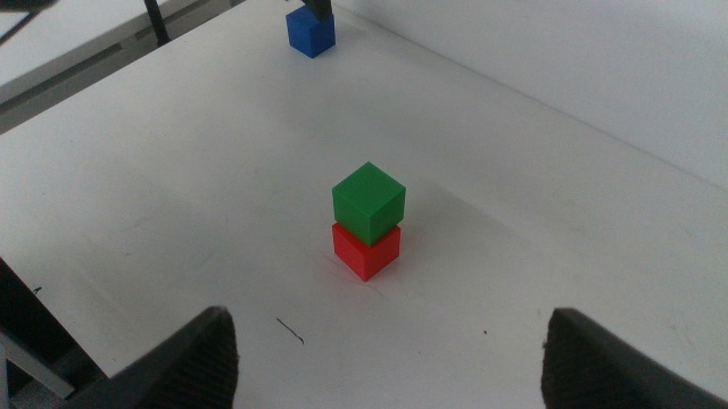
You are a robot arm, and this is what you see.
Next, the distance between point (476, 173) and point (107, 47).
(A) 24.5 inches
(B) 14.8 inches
A

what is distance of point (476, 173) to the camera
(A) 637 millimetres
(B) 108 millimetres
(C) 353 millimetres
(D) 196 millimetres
A

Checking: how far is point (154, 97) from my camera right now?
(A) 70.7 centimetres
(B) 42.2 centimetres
A

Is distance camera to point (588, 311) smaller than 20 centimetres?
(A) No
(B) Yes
A

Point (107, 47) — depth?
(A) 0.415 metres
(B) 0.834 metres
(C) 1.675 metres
B

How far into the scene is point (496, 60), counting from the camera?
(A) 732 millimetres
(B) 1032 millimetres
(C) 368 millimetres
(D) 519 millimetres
A

